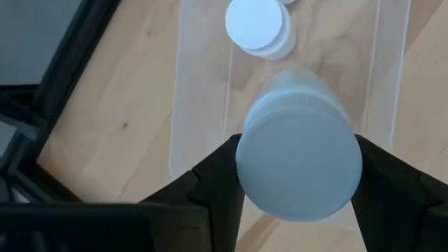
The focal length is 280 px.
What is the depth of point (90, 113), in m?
0.281
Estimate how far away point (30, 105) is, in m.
0.271
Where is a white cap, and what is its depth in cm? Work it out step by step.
Pixel: (260, 29)
Edges: (240, 46), (281, 5)
Size in the image = √((281 − 240)² + (46 − 5)²) = 58 px
Physical size ≈ 3.6 cm
Depth = focal length × physical size ÷ size in the image = 280 × 3.6 ÷ 58 = 17.4 cm
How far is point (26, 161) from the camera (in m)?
0.287
